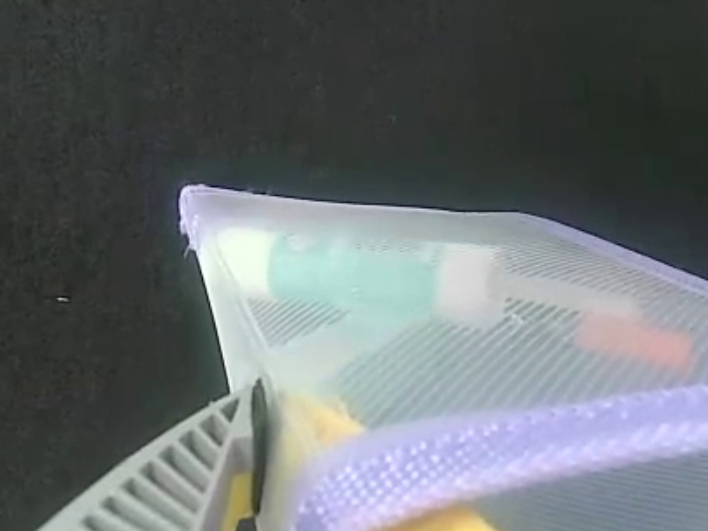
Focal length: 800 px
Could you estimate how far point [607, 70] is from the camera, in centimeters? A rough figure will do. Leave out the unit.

32

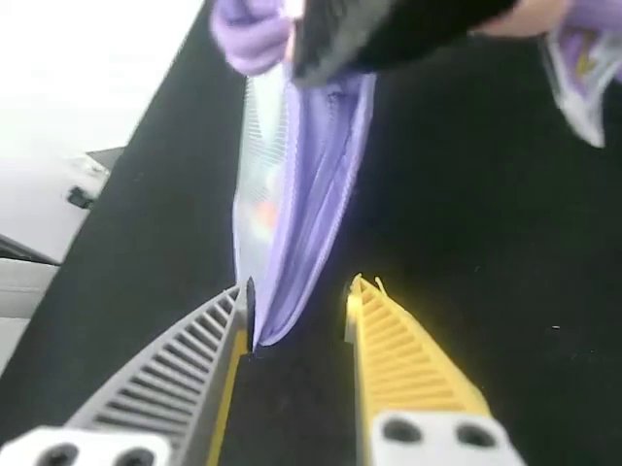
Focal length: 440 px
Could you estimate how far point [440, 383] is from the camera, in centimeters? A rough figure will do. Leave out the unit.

10

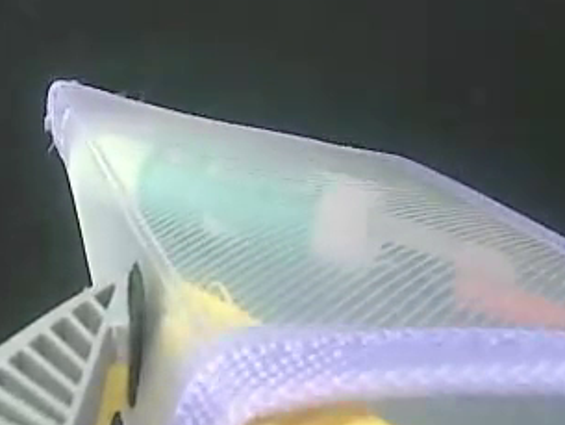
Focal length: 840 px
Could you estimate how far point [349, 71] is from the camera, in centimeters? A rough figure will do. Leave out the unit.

32

